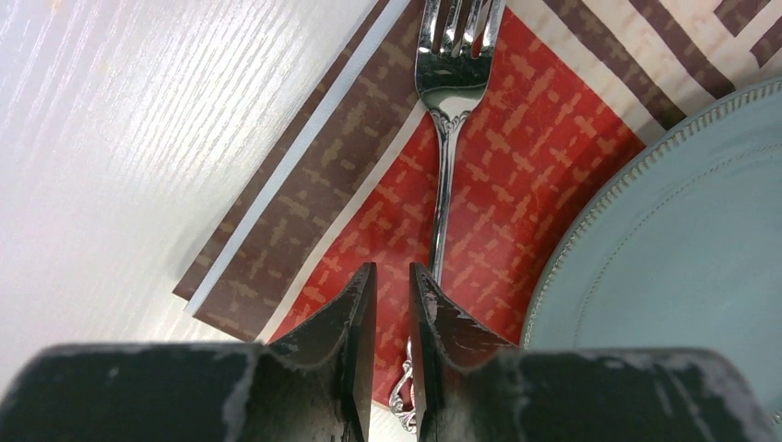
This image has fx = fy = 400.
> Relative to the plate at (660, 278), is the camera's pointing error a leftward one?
Yes.
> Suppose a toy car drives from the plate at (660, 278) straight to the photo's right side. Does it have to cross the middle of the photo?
No.
